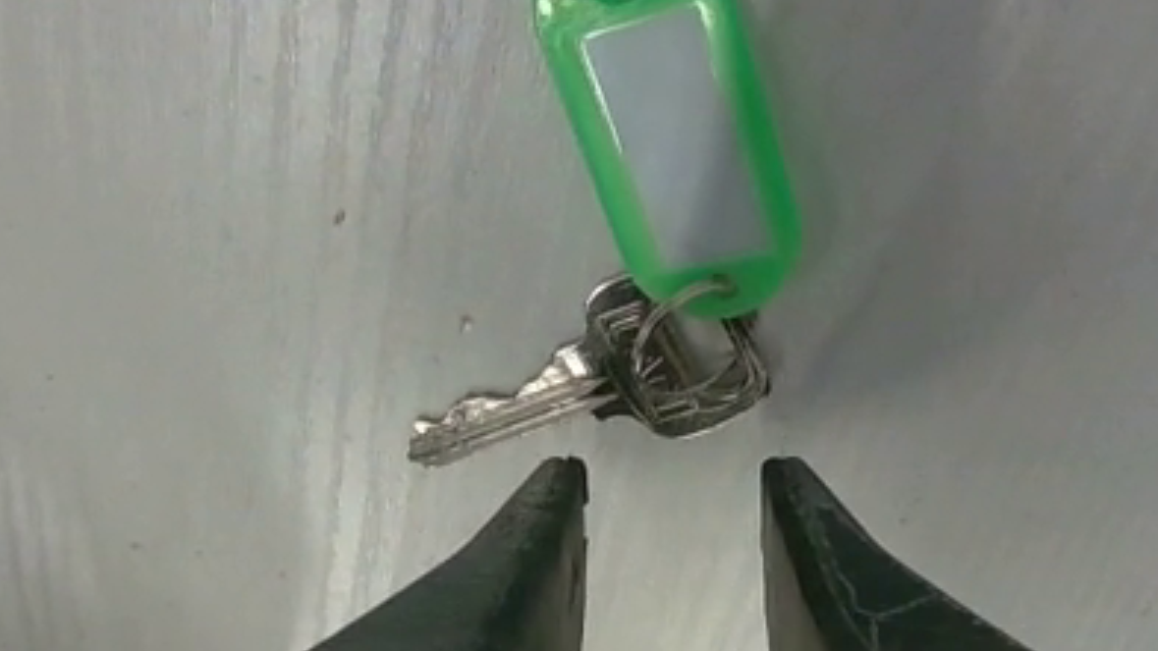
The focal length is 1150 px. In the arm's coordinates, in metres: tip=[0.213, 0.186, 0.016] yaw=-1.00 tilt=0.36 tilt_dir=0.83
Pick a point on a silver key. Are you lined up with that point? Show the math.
Silver key: pixel (634, 366)
Going straight down, the gripper lands at: (680, 445)
Error right in the picture ≈ -0.005 m
Error up in the picture ≈ 0.013 m
Picture right, in the arm's axes = (cos(yaw), sin(yaw)) = (cos(-1.00), sin(-1.00)) = (0.540, -0.841)
Picture up, in the arm's axes = (-sin(yaw), cos(yaw)) = (0.841, 0.540)
Move = error right × picture right + error up × picture up = -0.005 × (0.540, -0.841) + 0.013 × (0.841, 0.540) = (0.008, 0.011) m
Target = tip + move = (0.213, 0.186) + (0.008, 0.011) = (0.221, 0.197) m
Length of the move = √(0.008² + 0.011²) = 0.014 m
Lined up (within 0.02 m)? 0.014 < 0.02, so yes
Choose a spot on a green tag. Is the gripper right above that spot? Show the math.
Green tag: pixel (640, 27)
Going straight down, the gripper lands at: (680, 445)
Error right in the picture ≈ -0.004 m
Error up in the picture ≈ 0.056 m
Picture right, in the arm's axes = (cos(yaw), sin(yaw)) = (cos(-1.00), sin(-1.00)) = (0.540, -0.841)
Picture up, in the arm's axes = (-sin(yaw), cos(yaw)) = (0.841, 0.540)
Move = error right × picture right + error up × picture up = -0.004 × (0.540, -0.841) + 0.056 × (0.841, 0.540) = (0.045, 0.034) m
Target = tip + move = (0.213, 0.186) + (0.045, 0.034) = (0.258, 0.220) m
Length of the move = √(0.045² + 0.034²) = 0.056 m
Lined up (within 0.02 m)? 0.056 ≥ 0.02, so no
